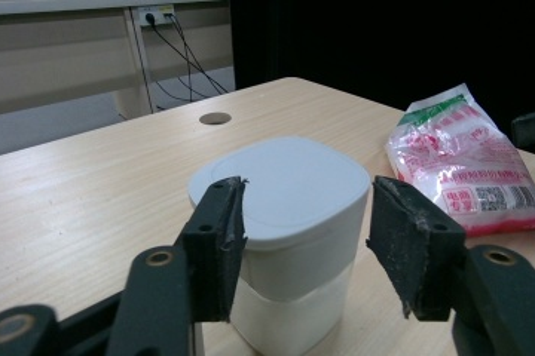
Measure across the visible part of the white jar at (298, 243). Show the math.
True span ≈ 12.5 cm
Edge pixels: (264, 140), (327, 331)
Span in the image = √((327 - 264)² + (331 - 140)²) = 201 px
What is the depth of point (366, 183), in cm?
16.3
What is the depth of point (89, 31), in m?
1.342
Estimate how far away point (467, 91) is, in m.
0.390
